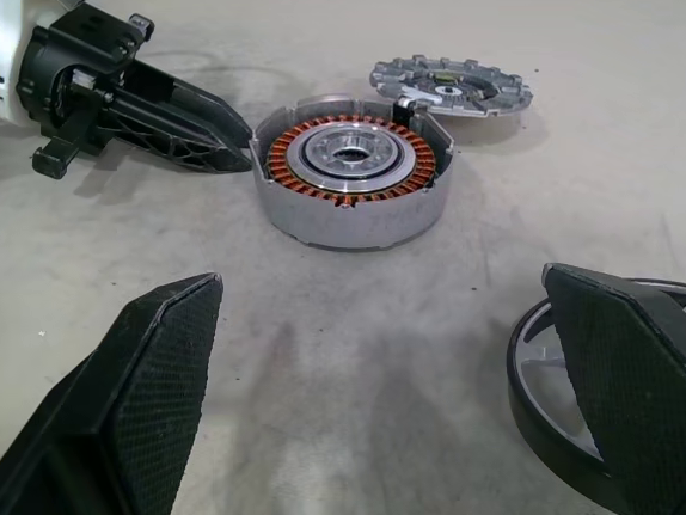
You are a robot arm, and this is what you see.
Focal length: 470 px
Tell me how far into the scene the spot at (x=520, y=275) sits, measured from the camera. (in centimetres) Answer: 19.1 cm
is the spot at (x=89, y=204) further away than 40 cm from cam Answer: no
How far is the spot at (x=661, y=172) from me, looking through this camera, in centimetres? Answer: 24.0 cm
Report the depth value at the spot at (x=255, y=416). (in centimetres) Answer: 14.8 cm
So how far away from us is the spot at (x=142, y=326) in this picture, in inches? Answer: 2.8 in
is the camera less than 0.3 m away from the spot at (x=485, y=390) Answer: yes
